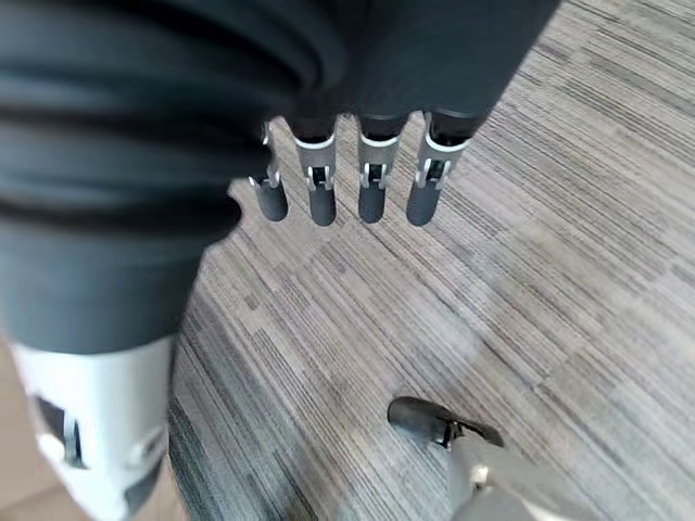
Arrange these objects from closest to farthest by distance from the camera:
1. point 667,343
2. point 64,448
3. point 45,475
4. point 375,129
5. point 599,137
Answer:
point 64,448 < point 375,129 < point 45,475 < point 667,343 < point 599,137

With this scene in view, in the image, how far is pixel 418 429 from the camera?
538 mm

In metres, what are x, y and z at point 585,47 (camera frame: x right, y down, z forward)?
(0.460, -0.415, 0.616)

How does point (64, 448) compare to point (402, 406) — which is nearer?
point (64, 448)

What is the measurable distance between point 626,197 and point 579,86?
22.1 centimetres

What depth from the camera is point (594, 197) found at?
556mm

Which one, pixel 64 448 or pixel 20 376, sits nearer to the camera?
pixel 64 448

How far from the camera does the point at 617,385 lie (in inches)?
19.40

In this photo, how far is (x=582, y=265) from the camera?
1.772 ft

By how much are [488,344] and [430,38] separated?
1.859 ft

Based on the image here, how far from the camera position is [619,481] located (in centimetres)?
46.9

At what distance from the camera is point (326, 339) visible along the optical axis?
2.117 feet

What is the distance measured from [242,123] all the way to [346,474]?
63.7cm

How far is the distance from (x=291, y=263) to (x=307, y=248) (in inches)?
1.82

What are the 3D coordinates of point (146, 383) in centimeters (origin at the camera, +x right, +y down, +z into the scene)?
(-4.1, 2.3, 7.5)

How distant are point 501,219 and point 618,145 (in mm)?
215

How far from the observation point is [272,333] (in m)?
0.682

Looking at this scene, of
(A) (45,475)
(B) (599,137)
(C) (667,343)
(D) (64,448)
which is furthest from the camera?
(B) (599,137)

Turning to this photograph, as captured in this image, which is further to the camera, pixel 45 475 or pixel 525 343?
pixel 525 343

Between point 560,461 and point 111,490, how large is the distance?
1.983ft

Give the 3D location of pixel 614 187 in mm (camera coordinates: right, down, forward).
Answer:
(454, -144, 551)

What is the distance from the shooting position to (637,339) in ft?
1.630

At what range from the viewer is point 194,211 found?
64mm
